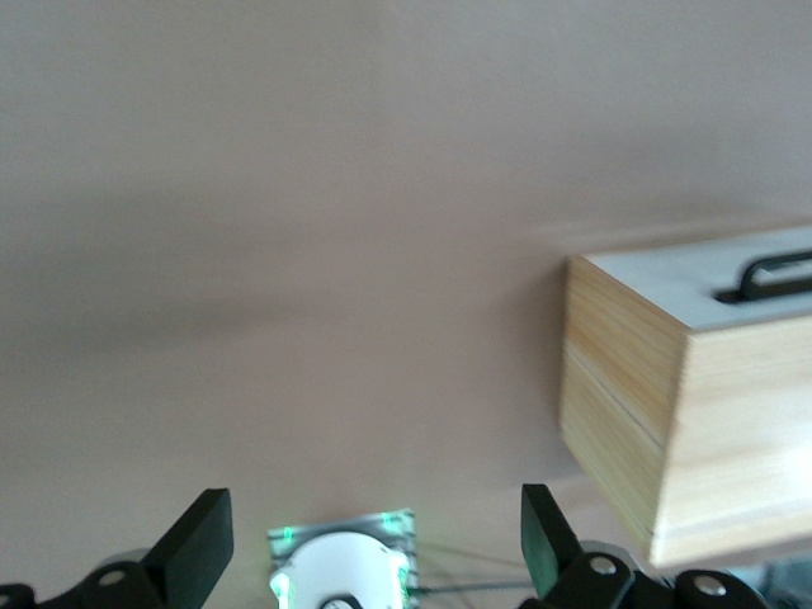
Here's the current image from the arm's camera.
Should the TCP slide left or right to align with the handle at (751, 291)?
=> Right for the handle at (751, 291).
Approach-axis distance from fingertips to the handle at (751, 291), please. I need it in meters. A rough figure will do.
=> Close to 0.25 meters.
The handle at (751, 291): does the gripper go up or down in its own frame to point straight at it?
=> You'd move up.
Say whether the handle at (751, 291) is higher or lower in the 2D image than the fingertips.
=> The handle at (751, 291) is higher in the 2D image.
